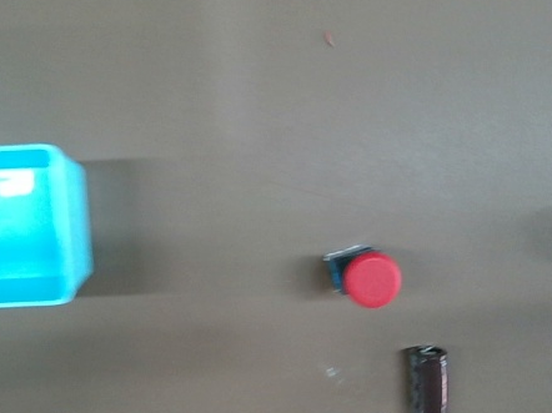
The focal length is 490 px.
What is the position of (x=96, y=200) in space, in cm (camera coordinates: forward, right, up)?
(38.7, -14.5, 0.5)

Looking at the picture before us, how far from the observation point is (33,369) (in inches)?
15.17

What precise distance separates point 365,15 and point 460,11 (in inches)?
3.06

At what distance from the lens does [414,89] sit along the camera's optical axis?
40.8cm

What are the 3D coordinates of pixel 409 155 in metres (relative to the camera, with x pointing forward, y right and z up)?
(0.409, 0.109, 0.041)

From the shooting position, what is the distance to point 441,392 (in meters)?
0.394

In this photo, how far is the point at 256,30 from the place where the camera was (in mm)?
396

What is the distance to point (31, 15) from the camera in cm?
38.1

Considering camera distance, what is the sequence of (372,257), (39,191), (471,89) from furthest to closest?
1. (471,89)
2. (39,191)
3. (372,257)

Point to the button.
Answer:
(369, 278)

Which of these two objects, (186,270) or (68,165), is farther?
(186,270)

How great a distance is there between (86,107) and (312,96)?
0.594ft

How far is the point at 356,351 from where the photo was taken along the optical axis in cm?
40.9

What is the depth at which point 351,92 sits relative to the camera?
404 millimetres

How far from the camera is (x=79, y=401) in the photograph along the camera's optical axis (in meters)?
0.389

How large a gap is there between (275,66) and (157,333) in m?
0.239

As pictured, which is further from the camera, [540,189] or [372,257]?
[540,189]

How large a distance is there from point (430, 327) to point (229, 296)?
17.5 cm
